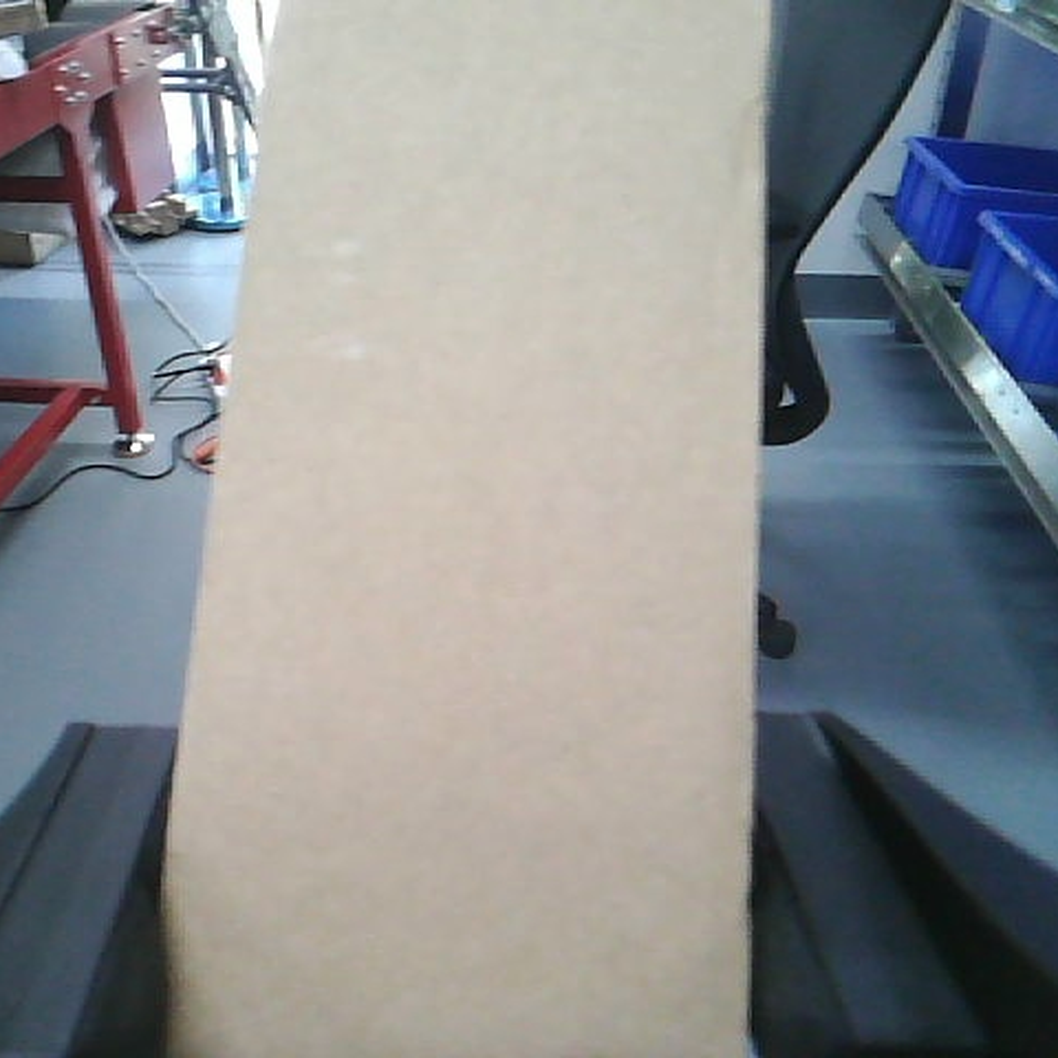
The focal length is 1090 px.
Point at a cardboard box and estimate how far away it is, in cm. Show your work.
Position in the image: (481, 554)
Edges: (209, 523), (757, 535)
Size in the image = √((757 - 209)² + (535 - 523)²) = 548 px
Actual size ≈ 4.3 cm
Distance = focal length × actual size / size in the image = 1090 × 4.3 / 548 = 8.6 cm
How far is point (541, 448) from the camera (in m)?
0.09
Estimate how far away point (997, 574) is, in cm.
181.4
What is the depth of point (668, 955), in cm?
8.0
